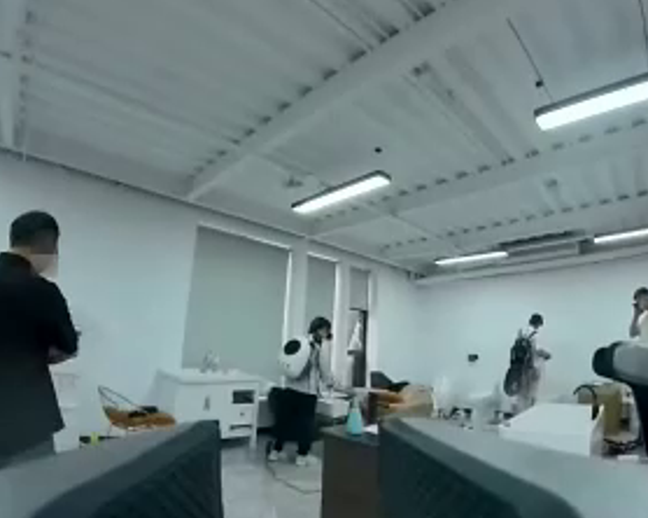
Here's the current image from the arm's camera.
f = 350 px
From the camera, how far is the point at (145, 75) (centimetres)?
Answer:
206.9
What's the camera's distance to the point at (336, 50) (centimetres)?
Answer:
189.7
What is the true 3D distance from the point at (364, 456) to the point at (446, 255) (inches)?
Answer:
158.1
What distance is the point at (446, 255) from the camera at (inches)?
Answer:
200.8
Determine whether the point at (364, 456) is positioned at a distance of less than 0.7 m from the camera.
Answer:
no
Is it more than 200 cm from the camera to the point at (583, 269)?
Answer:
yes
